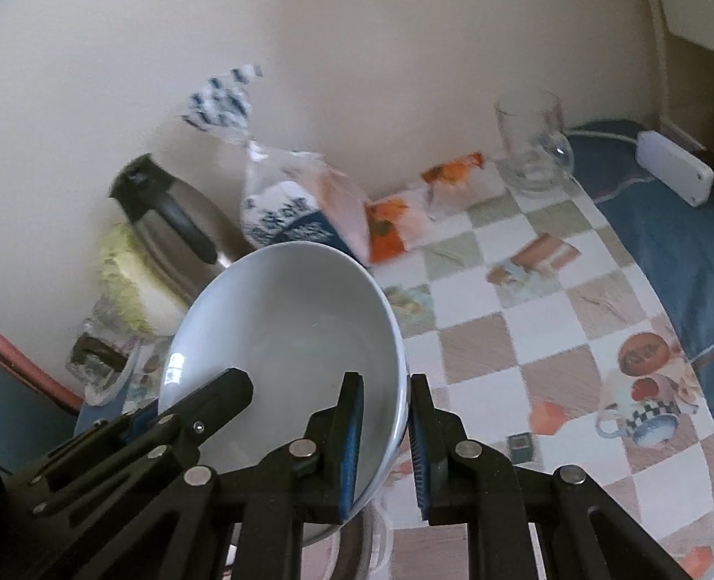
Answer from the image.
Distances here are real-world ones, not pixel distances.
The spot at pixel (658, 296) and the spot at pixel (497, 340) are 6.7 inches apart.
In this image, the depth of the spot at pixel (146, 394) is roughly 19.9 inches.
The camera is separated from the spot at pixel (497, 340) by 11.6 inches.
